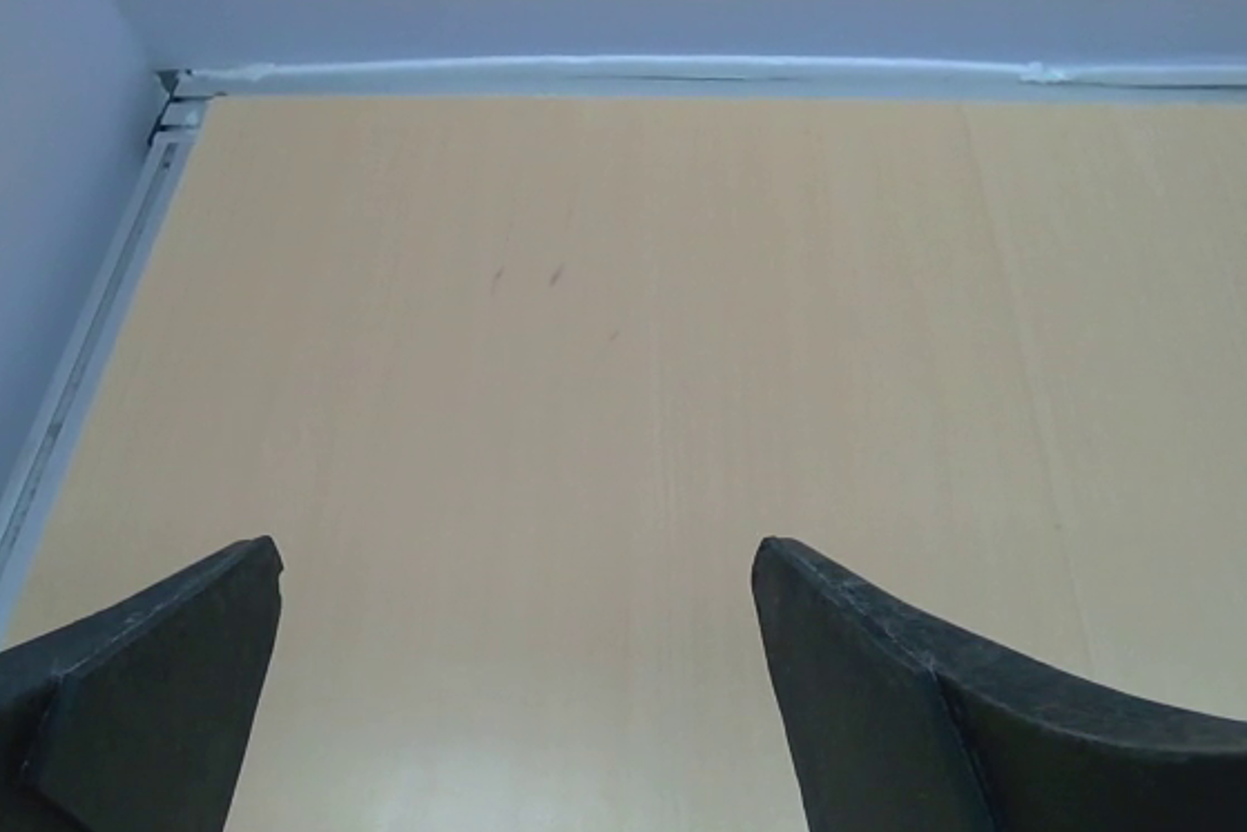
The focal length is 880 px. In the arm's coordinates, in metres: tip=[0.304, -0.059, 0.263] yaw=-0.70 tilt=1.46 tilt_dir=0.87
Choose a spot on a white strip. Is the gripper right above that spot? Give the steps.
White strip: at (5, 554)
Going straight down, the gripper lands at: (565, 824)
Offset right in the picture ~ -0.294 m
Offset up in the picture ~ 0.141 m
Picture right, in the arm's axes = (cos(yaw), sin(yaw)) = (cos(-0.70), sin(-0.70)) = (0.765, -0.644)
Picture up, in the arm's axes = (-sin(yaw), cos(yaw)) = (0.644, 0.765)
Move = offset right * picture right + offset up * picture up = -0.294 * (0.765, -0.644) + 0.141 * (0.644, 0.765) = (-0.134, 0.297) m
Goal = tip + move = (0.304, -0.059) + (-0.134, 0.297) = (0.170, 0.238) m
Distance to move = sqrt((-0.134)**2 + 0.297**2) = 0.326 m
Lined up (within 0.02 m)? 0.326 >= 0.02, so no
